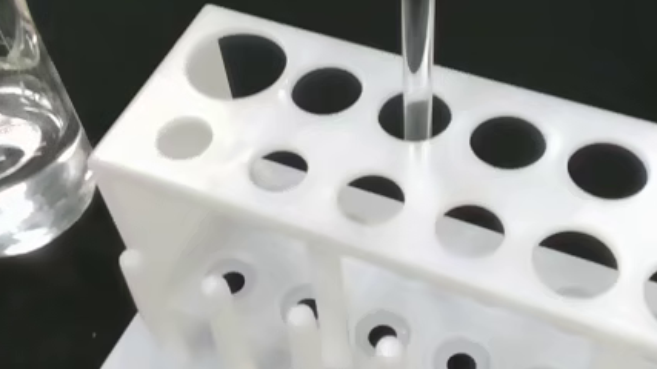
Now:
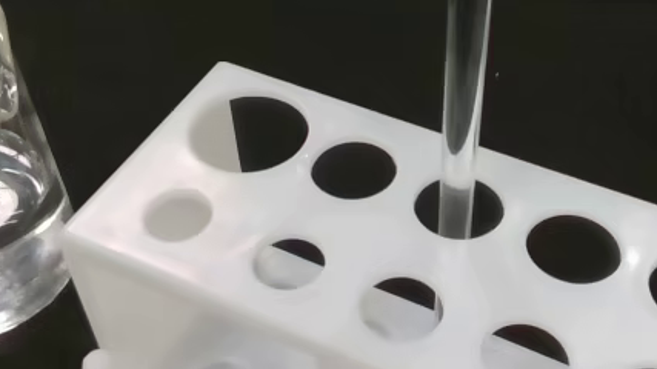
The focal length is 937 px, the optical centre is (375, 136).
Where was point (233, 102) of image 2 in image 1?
[220, 40]
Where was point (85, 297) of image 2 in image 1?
[113, 209]
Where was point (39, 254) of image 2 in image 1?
[65, 178]
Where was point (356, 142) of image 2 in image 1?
[327, 67]
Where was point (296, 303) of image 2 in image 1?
[287, 201]
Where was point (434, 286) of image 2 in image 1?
[397, 180]
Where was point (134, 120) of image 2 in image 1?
[131, 57]
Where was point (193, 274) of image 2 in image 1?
[202, 183]
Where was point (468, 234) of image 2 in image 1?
[428, 137]
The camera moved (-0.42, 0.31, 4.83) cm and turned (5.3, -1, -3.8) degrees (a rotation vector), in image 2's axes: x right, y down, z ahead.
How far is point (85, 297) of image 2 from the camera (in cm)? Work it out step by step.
Match in image 1: (113, 209)
Lens distortion: small
With the camera's turn undone = (113, 209) rotated by (-5.3, 1, 3.8) degrees = (121, 279)
Disparity in x = 121 - 85 = 36 px
Pixels from centre = 121 - 375 = -254 px
Depth = (focal length · move right - pixels from centre · move ahead) / disparity = (937 · (-0.42) - (-254) · 4.83) / 36 = (-393.54 - (-1226.82)) / 36 = 833.28 / 36 = 23.1 cm
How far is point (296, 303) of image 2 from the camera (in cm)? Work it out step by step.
Match in image 1: (287, 201)
Lens distortion: small
With the camera's turn undone = (287, 201) rotated by (-5.3, 1, 3.8) degrees = (296, 283)
Disparity in y = 283 - 303 = -20 px
Pixels from centre = 283 - 136 = 147 px
Depth = (focal length · move down - pixels from centre · move ahead) / disparity = (937 · 0.31 - 147 · 4.83) / (-20) = (290.47 - 710.01) / (-20) = -419.54 / (-20) = 21.0 cm
